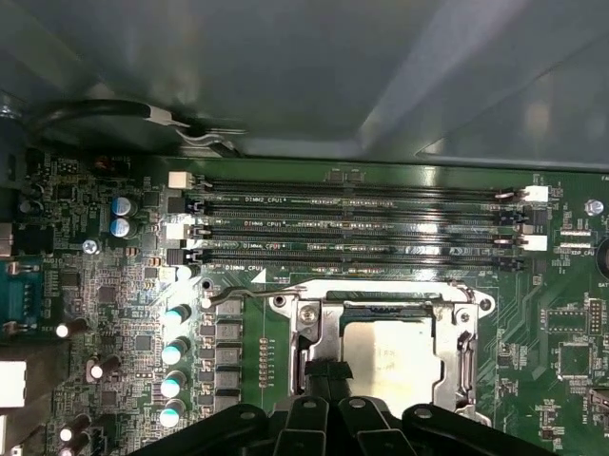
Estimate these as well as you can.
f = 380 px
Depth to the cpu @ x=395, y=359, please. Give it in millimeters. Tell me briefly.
Roughly 164 mm from the viewpoint.
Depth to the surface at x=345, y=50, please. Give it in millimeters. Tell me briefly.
Roughly 82 mm from the viewpoint.
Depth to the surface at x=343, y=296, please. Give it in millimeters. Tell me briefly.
Roughly 169 mm from the viewpoint.
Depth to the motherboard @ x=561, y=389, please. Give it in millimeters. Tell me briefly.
Roughly 176 mm from the viewpoint.
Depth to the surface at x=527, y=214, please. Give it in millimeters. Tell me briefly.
Roughly 161 mm from the viewpoint.
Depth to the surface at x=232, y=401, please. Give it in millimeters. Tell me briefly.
Roughly 161 mm from the viewpoint.
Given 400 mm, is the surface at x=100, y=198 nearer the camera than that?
Yes.
